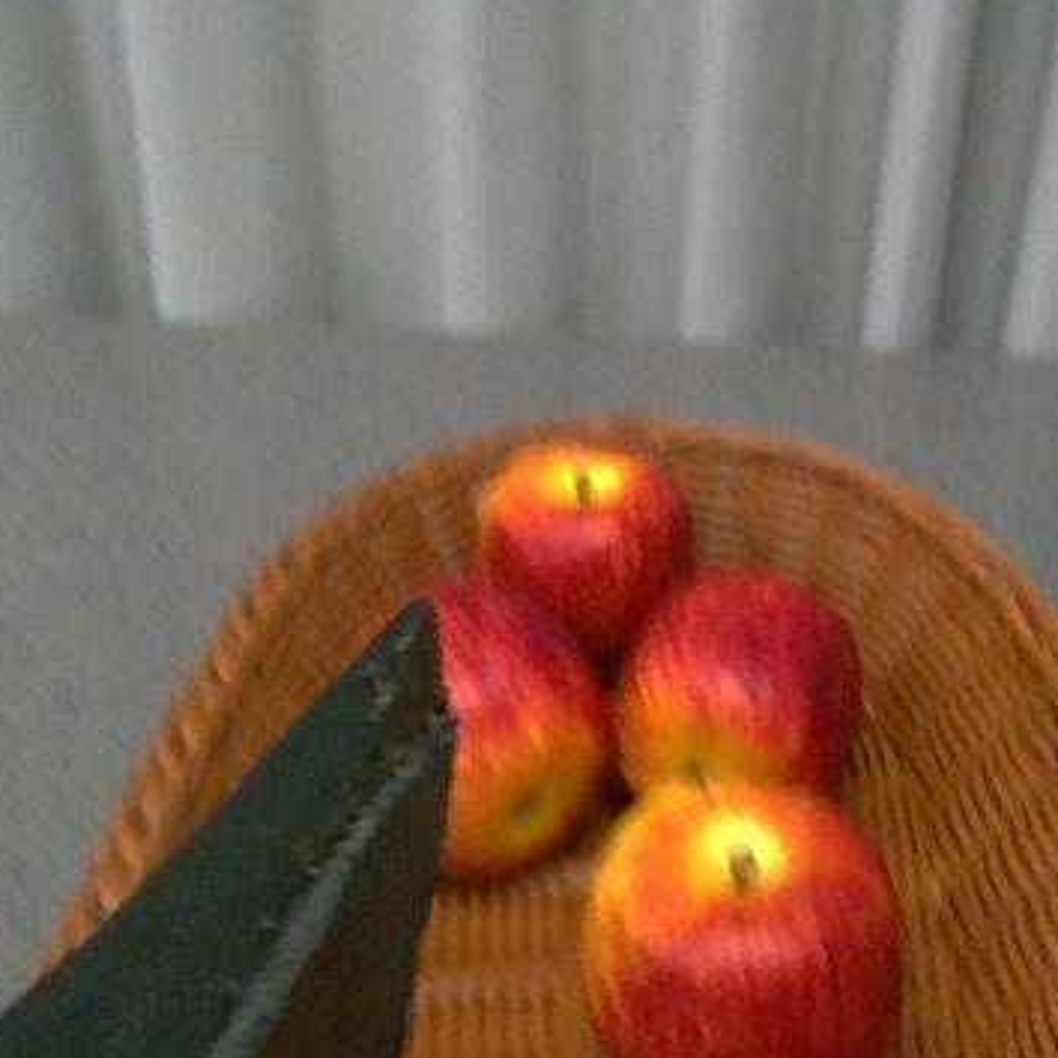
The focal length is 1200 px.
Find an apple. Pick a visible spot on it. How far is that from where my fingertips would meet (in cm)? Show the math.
Where the fingertips would meet: pixel (745, 580), depth: about 10.2 cm
Apple: pixel (739, 936), depth: about 23.2 cm
Forward = object depth - fingertip depth = 23.2 - 10.2 = 13.0 cm
Right of the fingertips: about 1.2 cm
Down from the fingertips: about 9.4 cm
Total distance = sqrt(forward^2 + right^2 + down^2) = sqrt(13.0^2 + 1.2^2 + 9.4^2) = 16.1 cm
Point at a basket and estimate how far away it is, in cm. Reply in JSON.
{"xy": [1014, 975], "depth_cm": 28.2}
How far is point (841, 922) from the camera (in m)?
0.24
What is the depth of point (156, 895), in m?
0.07
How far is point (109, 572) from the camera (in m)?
0.45
